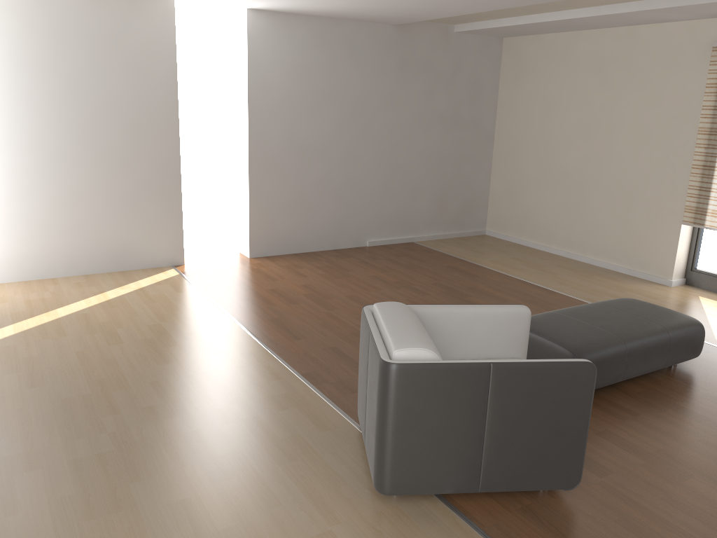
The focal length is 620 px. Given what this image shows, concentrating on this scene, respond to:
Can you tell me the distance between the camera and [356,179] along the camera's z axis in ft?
23.5

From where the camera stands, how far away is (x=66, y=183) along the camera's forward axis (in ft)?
18.3

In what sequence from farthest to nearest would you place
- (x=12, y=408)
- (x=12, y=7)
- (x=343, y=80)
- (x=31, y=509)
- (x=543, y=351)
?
(x=343, y=80), (x=12, y=7), (x=543, y=351), (x=12, y=408), (x=31, y=509)

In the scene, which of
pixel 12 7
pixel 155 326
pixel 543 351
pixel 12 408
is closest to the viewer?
pixel 12 408

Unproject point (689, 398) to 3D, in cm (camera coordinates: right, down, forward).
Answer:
(201, 79, 376)

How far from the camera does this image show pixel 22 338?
4311 millimetres

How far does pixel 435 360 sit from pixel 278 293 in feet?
10.3

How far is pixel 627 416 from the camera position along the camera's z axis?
3.52m

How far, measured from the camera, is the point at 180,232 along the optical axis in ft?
20.5

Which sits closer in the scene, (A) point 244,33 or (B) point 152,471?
(B) point 152,471

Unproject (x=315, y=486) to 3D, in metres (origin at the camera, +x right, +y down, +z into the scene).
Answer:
(-0.19, 0.97, 2.77)

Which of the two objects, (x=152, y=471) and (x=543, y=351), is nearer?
(x=152, y=471)

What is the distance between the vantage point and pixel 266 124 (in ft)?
21.1

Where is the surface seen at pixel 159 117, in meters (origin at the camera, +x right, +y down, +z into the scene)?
(-1.88, -1.43, 5.87)

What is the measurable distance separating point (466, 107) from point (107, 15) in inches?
167

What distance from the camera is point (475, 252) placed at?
24.1ft

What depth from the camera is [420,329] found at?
2.76m

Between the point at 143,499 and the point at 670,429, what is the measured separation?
8.94 ft

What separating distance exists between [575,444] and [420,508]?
722mm

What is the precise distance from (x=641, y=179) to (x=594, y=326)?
10.2 feet

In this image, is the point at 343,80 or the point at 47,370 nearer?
the point at 47,370

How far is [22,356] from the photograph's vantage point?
4007mm

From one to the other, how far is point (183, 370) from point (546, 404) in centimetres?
229
